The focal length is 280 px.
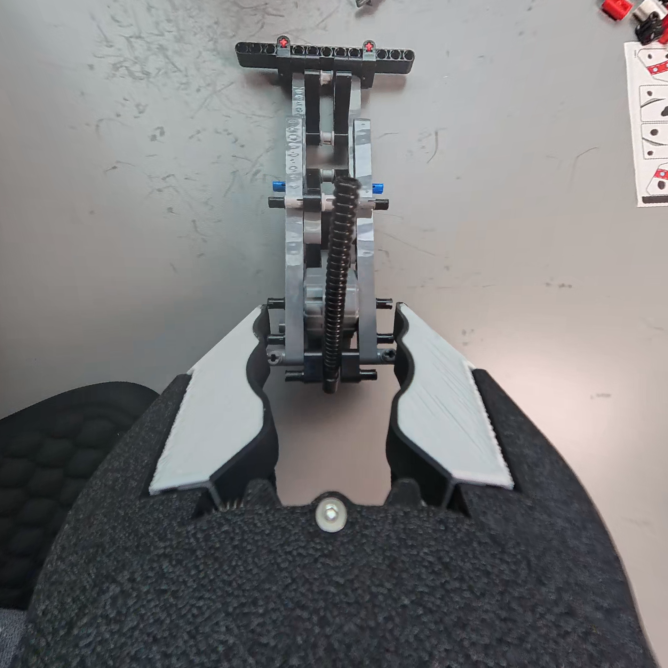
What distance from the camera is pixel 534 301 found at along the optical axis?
0.584ft

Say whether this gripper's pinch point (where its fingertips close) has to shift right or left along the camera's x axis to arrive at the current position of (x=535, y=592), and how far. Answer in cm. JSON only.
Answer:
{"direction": "right", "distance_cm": 3.1}

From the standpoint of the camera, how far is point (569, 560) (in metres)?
0.049

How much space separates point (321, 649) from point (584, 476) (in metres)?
0.219

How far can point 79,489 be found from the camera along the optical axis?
147 millimetres

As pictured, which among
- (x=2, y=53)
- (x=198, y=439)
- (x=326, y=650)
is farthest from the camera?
(x=2, y=53)

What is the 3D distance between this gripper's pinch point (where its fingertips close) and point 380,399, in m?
0.066

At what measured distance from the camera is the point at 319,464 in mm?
172

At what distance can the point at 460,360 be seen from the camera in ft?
0.314

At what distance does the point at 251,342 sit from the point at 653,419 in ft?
0.832

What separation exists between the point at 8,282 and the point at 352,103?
0.227m

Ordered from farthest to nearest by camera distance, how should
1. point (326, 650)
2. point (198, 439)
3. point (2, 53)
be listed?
point (2, 53) > point (198, 439) > point (326, 650)

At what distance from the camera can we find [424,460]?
0.215ft

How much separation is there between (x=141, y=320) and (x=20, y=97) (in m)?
0.149

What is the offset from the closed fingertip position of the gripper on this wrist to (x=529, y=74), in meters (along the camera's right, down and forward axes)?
(0.124, -0.151, 0.026)

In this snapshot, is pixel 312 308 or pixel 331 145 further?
pixel 331 145

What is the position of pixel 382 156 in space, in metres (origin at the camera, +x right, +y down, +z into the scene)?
(0.031, -0.111, 0.175)

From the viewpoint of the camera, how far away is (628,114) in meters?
0.181

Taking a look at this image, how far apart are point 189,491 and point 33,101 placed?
0.819ft

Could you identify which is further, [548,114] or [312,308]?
[548,114]

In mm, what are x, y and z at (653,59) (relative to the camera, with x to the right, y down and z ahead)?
(206, -177, 181)

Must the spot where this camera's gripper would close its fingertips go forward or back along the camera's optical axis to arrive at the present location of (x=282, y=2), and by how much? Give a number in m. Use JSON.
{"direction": "forward", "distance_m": 0.020}

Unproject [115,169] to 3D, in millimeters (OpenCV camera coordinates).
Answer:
(-131, -99, 168)

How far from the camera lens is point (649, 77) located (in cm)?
18.1

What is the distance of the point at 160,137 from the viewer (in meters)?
0.169

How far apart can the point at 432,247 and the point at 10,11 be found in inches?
11.30

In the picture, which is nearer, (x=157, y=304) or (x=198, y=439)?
(x=198, y=439)
